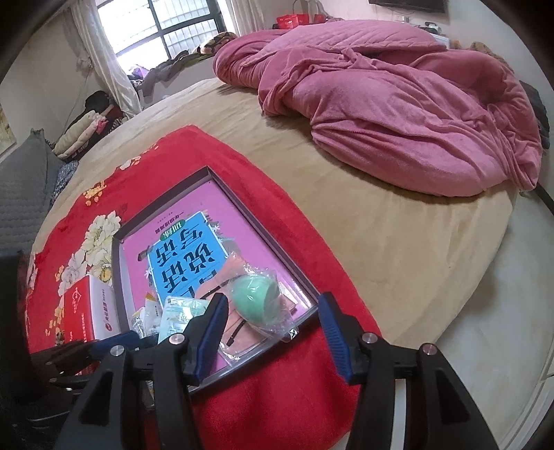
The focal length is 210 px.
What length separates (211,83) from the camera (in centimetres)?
107.6

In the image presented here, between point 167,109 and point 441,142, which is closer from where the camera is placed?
point 441,142

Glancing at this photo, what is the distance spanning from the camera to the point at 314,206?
0.290 meters

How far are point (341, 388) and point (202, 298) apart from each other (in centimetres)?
18.1

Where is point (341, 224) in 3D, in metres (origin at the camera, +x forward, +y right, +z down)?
(0.265, 0.086, -0.023)

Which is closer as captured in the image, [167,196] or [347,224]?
[347,224]

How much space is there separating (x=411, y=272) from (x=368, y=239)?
6.8 cm

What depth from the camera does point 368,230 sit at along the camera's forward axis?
0.827 ft

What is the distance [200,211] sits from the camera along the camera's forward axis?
12.79 inches

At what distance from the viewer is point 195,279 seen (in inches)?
10.06

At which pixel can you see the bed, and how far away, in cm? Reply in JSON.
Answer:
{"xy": [381, 242], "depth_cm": 23.9}

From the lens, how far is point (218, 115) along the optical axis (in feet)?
2.007

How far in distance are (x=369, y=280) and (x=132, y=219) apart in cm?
38.7

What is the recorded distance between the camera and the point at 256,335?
19.6cm

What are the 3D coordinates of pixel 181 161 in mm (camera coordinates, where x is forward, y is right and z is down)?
(448, -222, -193)

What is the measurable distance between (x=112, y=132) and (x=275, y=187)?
5.676ft

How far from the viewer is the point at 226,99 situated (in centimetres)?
71.8

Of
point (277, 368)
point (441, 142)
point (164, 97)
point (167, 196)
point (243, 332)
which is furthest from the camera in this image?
point (164, 97)
